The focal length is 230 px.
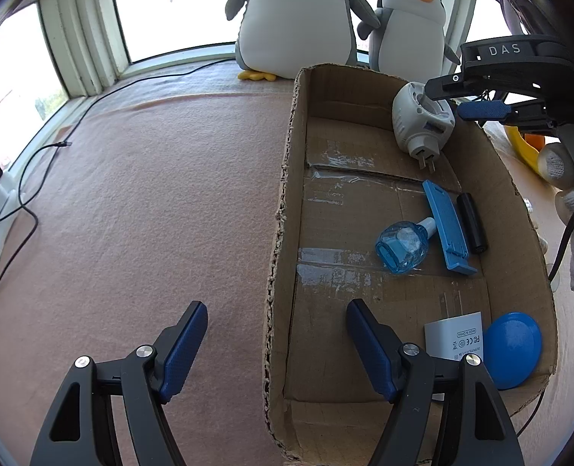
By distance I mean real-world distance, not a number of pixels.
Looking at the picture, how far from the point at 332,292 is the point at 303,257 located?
0.089 ft

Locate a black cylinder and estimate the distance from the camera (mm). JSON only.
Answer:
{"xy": [472, 221], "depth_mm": 144}

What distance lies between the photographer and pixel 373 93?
0.611ft

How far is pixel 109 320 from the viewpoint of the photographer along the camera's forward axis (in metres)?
0.112

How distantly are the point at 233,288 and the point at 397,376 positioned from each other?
99 mm

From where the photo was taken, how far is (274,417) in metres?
0.053

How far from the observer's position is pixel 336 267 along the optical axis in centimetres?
13.5

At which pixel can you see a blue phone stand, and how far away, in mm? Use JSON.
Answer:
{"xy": [448, 225], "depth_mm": 141}

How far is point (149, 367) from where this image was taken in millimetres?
62

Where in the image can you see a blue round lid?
(512, 350)

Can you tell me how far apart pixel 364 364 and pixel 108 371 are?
10.5 cm

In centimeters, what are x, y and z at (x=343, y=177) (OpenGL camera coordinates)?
(4.4, 4.3, -17.3)

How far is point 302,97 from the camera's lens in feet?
0.504

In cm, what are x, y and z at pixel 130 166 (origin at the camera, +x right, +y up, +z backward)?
(-15.0, 6.6, -18.2)

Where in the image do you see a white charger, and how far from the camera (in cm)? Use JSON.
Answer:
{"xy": [455, 335], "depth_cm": 9.0}

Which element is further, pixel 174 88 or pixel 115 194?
pixel 174 88

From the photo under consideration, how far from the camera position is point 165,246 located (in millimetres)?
142

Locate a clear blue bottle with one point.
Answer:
(402, 248)

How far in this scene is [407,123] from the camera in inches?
6.22

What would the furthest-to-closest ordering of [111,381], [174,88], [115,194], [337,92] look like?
[174,88] > [337,92] > [115,194] > [111,381]

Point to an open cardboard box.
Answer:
[292, 180]

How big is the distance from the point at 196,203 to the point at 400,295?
0.495 ft

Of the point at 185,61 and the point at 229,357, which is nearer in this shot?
the point at 229,357
